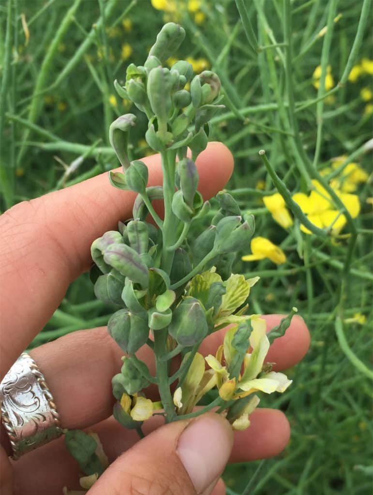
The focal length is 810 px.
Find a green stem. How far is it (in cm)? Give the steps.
Pixel: (163, 373)
Opposite edges: (158, 330), (169, 422)
Apparent size = √((169 - 158)² + (422 - 330)²) = 93 px
Actual size ≈ 2.4 cm
Depth = focal length × actual size / apparent size = 810 × 2.4 / 93 = 20.9 cm
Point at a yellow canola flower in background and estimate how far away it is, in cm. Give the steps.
Pixel: (326, 208)
Opposite edges: (292, 199), (358, 213)
Apparent size = √((358 - 292)² + (213 - 199)²) = 67 px
Actual size ≈ 2.2 cm
Depth = focal length × actual size / apparent size = 810 × 2.2 / 67 = 26.6 cm
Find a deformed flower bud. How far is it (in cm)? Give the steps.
Pixel: (121, 138)
Opposite edges: (123, 115), (123, 168)
Apparent size = 168 - 115 = 53 px
Actual size ≈ 1.3 cm
Depth = focal length × actual size / apparent size = 810 × 1.3 / 53 = 19.9 cm
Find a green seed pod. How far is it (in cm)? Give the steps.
Pixel: (160, 95)
Opposite edges: (158, 66), (162, 134)
Apparent size = √((162 - 158)² + (134 - 66)²) = 68 px
Actual size ≈ 1.5 cm
Depth = focal length × actual size / apparent size = 810 × 1.5 / 68 = 17.9 cm
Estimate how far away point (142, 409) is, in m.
0.211
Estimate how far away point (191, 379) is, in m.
0.219
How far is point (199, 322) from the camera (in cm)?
19.2
